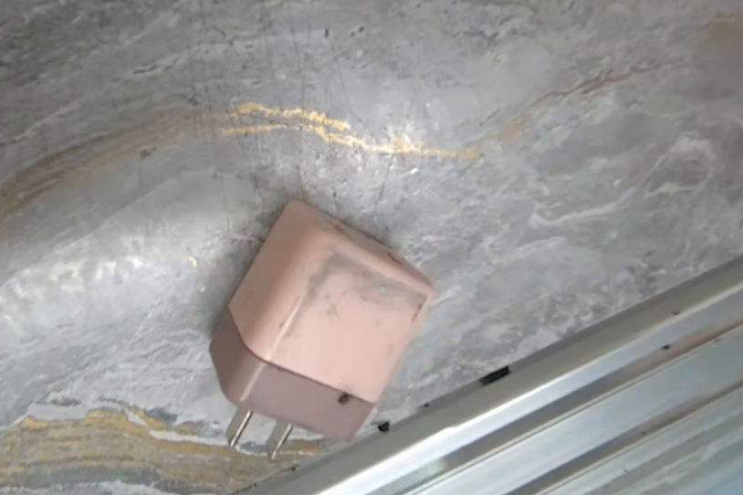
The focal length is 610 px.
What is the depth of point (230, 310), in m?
0.159
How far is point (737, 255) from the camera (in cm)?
21.4
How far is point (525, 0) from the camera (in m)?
0.159
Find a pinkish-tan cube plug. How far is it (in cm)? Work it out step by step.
Location: (320, 319)
Edge pixels: (268, 416), (365, 237)
Span in the image = sqrt((365 - 268)^2 + (416 - 237)^2) = 204 px
Actual span: about 4.7 cm
Distance = focal length * actual span / span in the image = 610 * 4.7 / 204 = 14.1 cm
